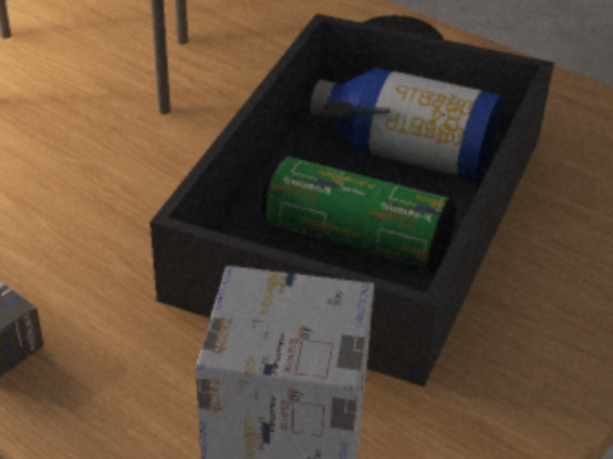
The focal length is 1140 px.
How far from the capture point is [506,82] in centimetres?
94.1

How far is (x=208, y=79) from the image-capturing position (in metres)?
1.04

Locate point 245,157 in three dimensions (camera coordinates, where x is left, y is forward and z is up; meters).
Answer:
(0.047, 0.883, 0.056)

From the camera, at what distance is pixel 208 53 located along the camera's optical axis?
106.9cm

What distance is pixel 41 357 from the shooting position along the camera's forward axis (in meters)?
0.77

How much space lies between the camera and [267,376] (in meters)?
0.49

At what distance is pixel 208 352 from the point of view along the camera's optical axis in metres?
0.50

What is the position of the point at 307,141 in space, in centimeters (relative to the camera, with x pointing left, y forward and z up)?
(0.0, 96.2, 7.4)

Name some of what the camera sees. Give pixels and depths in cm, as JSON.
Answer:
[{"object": "bottle", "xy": [416, 121], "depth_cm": 89.2}, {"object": "box", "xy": [281, 441], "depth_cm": 52.0}, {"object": "can", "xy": [358, 212], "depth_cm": 82.3}]

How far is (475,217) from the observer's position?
77.7cm

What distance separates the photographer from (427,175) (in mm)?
929
